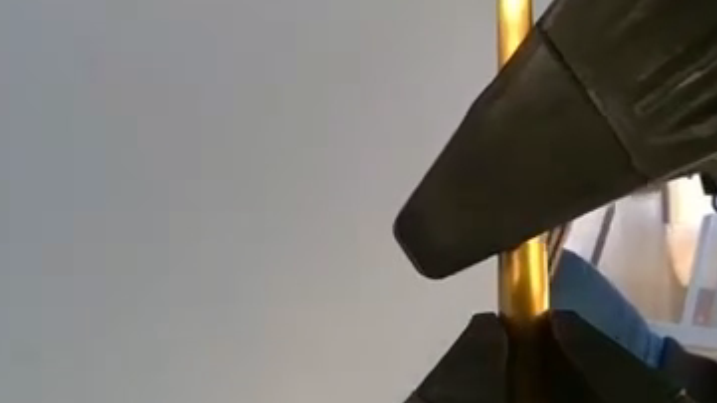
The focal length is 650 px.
Depth estimate for the point at column 210, row 212, please. I need it in centimeters. Number only.
22.6
Which one's nearer, the point at column 612, row 10 or the point at column 329, row 152?
point at column 612, row 10
Of the point at column 206, row 78 and the point at column 465, row 86, is the latter farther from the camera?
Yes
Give the depth of the point at column 678, row 166 relative to the camera. I need it in centimeters. Number only.
9.1
depth of the point at column 202, row 164
I need it in centimeters. Number only.
22.4
